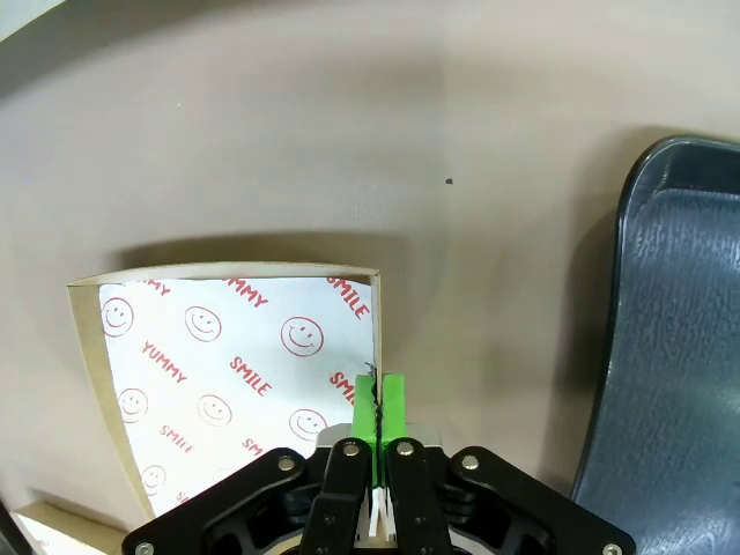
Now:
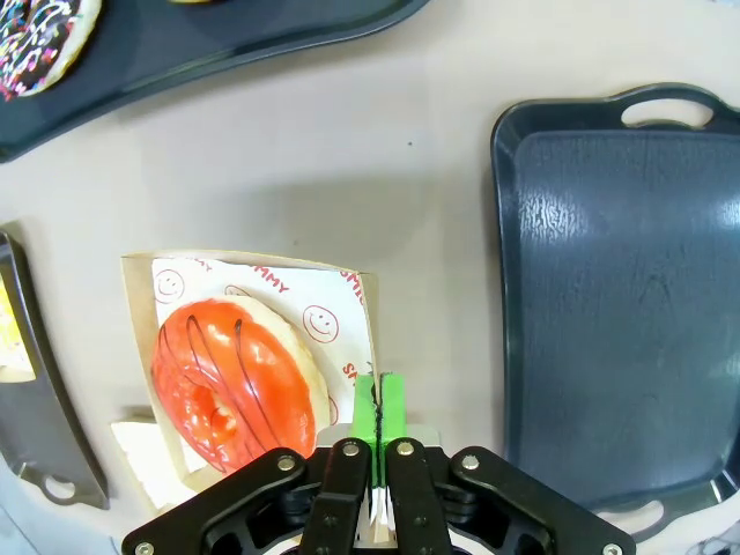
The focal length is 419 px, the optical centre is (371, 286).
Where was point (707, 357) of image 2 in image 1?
out of view
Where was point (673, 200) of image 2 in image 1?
out of view
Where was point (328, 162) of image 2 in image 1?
[289, 202]
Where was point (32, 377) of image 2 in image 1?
out of view
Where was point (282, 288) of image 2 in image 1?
moved
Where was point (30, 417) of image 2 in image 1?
out of view
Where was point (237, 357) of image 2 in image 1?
out of view
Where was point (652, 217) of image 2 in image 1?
out of view
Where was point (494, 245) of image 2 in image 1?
[570, 372]
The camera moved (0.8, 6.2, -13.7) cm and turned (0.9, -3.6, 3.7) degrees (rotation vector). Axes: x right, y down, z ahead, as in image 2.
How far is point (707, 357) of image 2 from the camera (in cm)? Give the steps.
Same point in image 1: out of view, so can't triangulate
Depth ~ 28.2 cm
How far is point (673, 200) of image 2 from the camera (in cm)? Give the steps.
Same point in image 1: out of view, so can't triangulate
Depth ~ 25.5 cm
